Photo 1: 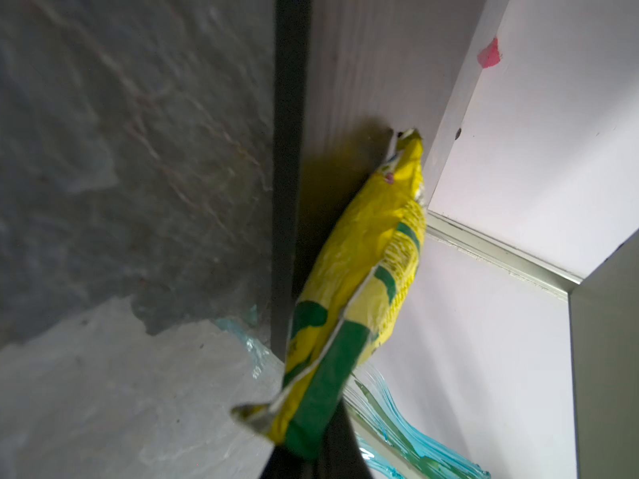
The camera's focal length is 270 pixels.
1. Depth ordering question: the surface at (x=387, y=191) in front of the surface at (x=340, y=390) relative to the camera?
No.
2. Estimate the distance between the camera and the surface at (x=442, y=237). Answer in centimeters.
I'd estimate 59.5 centimetres.
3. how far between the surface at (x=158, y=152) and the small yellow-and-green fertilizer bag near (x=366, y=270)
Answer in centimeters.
I get 6.8 centimetres.
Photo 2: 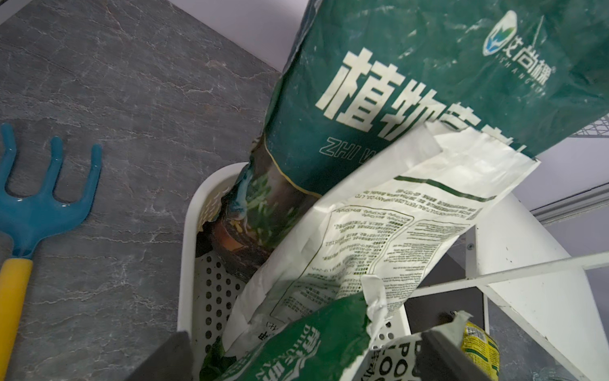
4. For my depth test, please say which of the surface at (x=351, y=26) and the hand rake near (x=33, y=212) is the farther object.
The hand rake near (x=33, y=212) lies farther out.
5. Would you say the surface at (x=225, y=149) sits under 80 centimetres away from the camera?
Yes.
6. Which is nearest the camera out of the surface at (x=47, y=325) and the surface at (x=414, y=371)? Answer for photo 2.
The surface at (x=414, y=371), by the look of it.
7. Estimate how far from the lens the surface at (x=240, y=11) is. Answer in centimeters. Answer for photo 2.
It's 44.0 centimetres away.
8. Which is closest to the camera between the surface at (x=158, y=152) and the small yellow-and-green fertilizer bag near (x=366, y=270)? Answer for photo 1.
The surface at (x=158, y=152).
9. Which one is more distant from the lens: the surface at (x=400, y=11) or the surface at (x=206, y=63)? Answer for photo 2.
My answer is the surface at (x=206, y=63).
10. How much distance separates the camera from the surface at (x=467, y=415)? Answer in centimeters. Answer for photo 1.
47.0 centimetres, roughly.
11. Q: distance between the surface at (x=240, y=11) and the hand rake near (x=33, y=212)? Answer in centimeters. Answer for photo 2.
approx 37.7 centimetres
